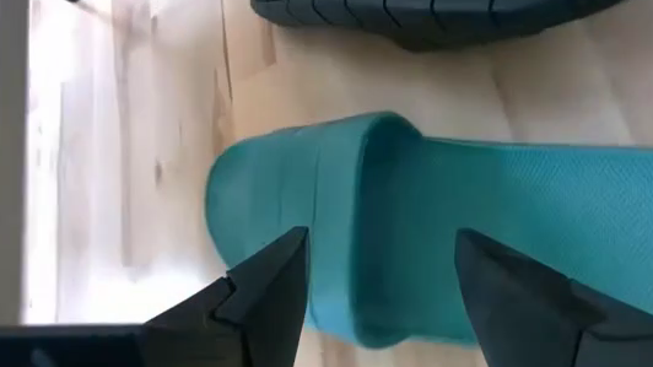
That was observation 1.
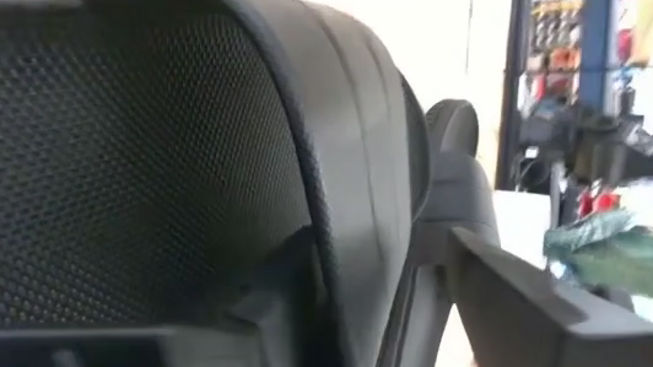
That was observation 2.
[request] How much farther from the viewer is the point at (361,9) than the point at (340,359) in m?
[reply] approximately 0.181 m
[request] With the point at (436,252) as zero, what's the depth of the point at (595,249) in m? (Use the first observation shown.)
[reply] approximately -0.035 m
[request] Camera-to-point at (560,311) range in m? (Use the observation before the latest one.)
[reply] approximately 0.061 m
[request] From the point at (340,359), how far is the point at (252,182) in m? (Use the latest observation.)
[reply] approximately 0.047 m
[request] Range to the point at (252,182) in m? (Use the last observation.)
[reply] approximately 0.102 m
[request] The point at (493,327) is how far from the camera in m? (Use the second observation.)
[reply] approximately 0.076 m
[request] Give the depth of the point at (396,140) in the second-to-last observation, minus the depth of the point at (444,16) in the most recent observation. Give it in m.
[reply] -0.190 m
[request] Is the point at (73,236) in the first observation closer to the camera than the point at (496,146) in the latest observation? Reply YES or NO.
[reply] YES
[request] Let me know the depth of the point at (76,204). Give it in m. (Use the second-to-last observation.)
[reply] approximately 0.393 m
